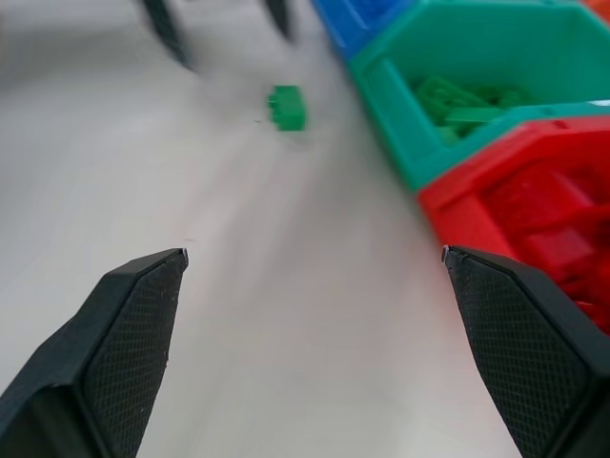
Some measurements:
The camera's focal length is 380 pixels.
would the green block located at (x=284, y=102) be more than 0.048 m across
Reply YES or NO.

NO.

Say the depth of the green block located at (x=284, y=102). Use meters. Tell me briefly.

Maybe 0.260 m.

